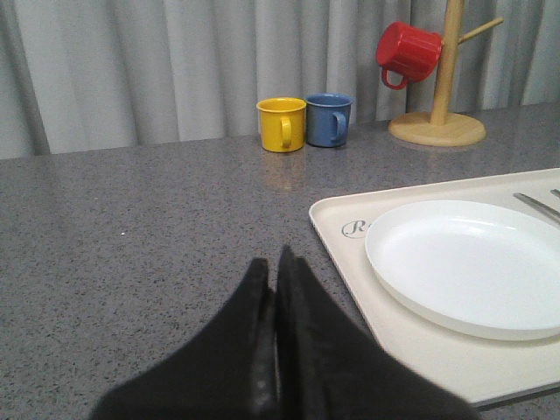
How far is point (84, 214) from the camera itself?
0.498 m

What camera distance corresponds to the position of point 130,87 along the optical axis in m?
0.673

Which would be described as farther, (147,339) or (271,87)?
(271,87)

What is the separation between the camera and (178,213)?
492 millimetres

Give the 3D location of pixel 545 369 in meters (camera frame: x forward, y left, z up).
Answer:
(0.282, -0.173, -0.117)

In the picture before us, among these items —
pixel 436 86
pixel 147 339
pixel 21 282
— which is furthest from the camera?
pixel 436 86

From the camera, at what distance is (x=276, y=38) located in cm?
68.0

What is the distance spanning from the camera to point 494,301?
340 mm

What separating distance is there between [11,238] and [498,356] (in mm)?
466

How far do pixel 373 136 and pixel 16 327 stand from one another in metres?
0.554

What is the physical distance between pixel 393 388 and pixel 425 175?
1.759 ft

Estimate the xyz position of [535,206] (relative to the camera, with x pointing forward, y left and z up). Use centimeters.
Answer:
(47.4, -27.9, -1.8)

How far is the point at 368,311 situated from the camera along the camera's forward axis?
0.335 meters

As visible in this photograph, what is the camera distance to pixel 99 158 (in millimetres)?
656

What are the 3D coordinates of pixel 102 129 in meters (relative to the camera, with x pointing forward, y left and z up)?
(0.679, 0.280, 0.097)

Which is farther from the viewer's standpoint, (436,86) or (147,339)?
(436,86)

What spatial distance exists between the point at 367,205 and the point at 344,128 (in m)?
0.189

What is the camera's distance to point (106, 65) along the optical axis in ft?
2.097

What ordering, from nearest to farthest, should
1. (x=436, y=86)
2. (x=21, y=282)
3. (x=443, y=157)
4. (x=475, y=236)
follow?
1. (x=21, y=282)
2. (x=475, y=236)
3. (x=443, y=157)
4. (x=436, y=86)

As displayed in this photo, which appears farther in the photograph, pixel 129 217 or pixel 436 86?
pixel 436 86

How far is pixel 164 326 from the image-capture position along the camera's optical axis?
13.04 inches

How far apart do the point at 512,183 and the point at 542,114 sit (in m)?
0.346

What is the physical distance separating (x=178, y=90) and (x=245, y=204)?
270mm
